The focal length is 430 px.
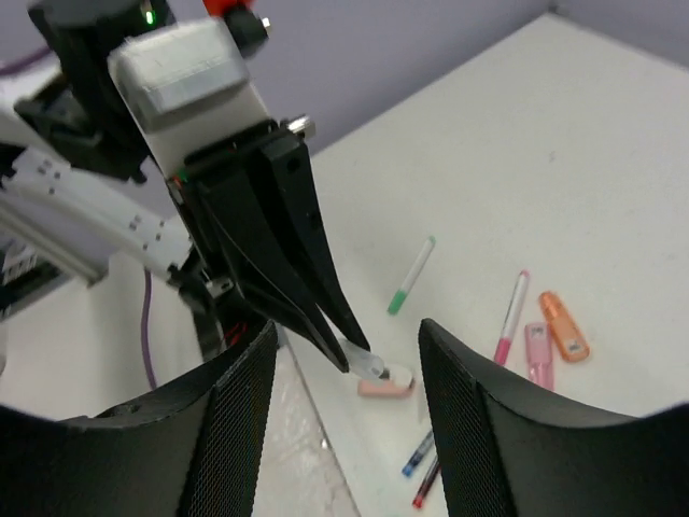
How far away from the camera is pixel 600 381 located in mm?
427

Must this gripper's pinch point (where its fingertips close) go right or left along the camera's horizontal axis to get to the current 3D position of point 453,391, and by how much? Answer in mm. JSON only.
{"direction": "right", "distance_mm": 26}

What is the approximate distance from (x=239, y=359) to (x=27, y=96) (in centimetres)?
28.3

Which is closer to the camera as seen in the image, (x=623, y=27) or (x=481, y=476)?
(x=481, y=476)

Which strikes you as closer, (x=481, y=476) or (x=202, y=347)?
(x=481, y=476)

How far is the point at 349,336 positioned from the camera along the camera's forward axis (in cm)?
23.5

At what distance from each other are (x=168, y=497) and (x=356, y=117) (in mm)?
832

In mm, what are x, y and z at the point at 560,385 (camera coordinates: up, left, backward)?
(-125, -216, -438)

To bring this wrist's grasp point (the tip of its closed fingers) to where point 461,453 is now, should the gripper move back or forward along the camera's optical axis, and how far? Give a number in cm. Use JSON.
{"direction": "back", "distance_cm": 5.2}

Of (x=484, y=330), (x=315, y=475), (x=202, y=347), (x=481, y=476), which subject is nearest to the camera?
(x=481, y=476)

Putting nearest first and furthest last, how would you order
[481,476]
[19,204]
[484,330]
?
[481,476], [484,330], [19,204]

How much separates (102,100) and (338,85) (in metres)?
0.61

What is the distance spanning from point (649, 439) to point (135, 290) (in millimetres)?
812

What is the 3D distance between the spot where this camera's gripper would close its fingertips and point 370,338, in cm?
40.1

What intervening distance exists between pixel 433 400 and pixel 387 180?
1.936ft

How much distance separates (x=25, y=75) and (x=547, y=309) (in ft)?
1.70

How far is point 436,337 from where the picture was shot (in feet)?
0.41

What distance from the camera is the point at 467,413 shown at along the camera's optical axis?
0.302 feet

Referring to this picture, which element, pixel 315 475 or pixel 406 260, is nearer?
pixel 315 475

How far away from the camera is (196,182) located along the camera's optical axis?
18.7 cm

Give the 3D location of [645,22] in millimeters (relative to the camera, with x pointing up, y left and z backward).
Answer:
(388, -468, -670)

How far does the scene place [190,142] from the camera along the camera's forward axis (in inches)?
7.34

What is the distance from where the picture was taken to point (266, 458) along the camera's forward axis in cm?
49.5

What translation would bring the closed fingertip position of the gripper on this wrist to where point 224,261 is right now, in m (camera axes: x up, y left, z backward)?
(0.020, 0.066, -0.071)

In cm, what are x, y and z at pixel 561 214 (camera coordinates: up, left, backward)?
(6.5, -27.1, -54.9)

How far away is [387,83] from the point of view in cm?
80.8

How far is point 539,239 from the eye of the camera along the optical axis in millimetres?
539
